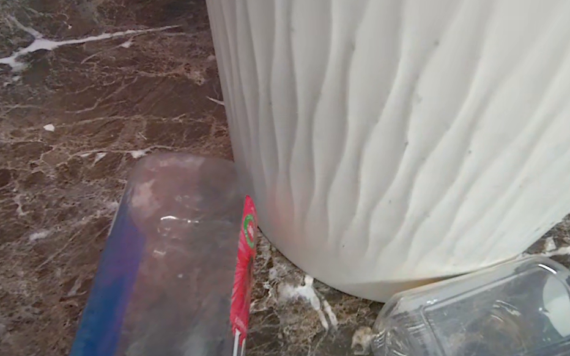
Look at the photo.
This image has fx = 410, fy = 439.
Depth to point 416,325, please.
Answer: 17.3 cm
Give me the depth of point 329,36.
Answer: 12.4 cm
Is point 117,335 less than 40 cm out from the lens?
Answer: Yes
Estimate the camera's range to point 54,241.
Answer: 25.9 cm
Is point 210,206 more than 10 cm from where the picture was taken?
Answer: Yes
